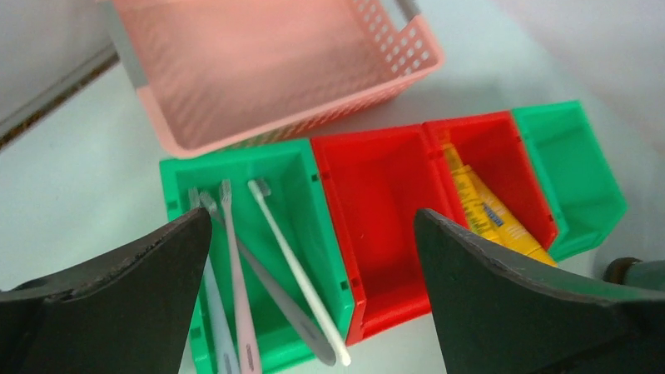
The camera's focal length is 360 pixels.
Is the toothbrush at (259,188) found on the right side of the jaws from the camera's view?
No.

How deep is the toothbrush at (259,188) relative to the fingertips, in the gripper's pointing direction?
13.0 centimetres.

